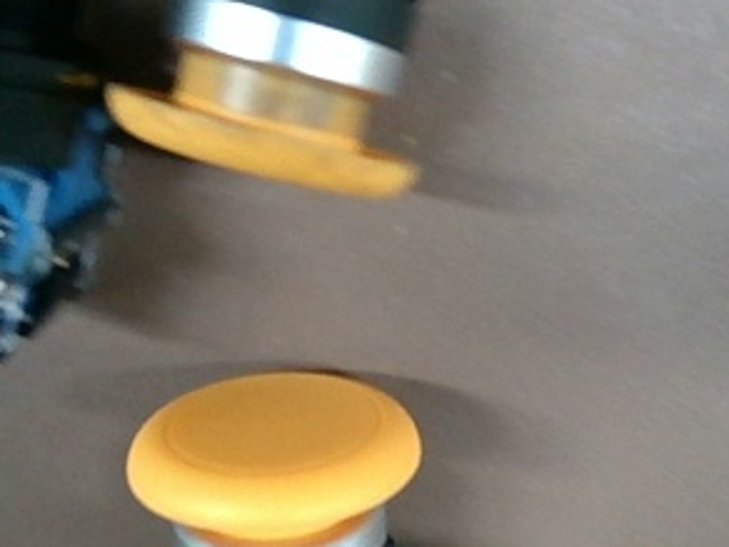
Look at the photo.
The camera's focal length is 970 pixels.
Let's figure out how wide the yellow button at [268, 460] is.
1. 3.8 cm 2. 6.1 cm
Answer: 1
